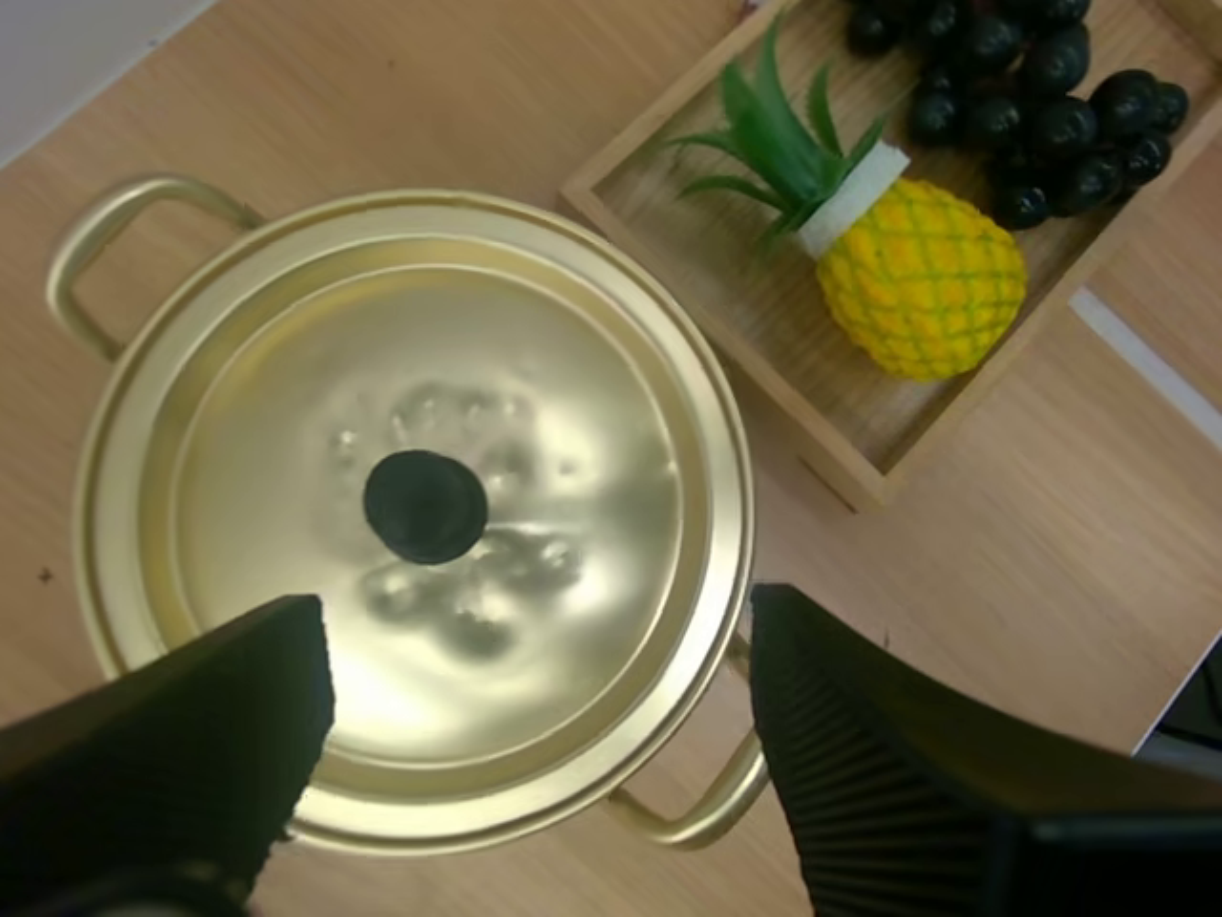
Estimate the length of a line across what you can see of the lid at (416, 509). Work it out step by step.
Actual span ≈ 17.0 cm
Edges: (170, 297), (673, 731)
Apparent span = sqrt((673 - 170)^2 + (731 - 297)^2) = 664 px
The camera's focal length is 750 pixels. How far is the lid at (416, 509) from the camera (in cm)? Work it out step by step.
Depth = focal length * actual span / apparent span = 750 * 17.0 / 664 = 19.2 cm
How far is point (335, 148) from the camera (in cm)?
27.6
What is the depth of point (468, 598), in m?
0.188
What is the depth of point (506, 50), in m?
0.289
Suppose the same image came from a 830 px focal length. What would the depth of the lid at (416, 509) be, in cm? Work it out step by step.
Depth = focal length * actual span / apparent span = 830 * 17.0 / 664 = 21.2 cm
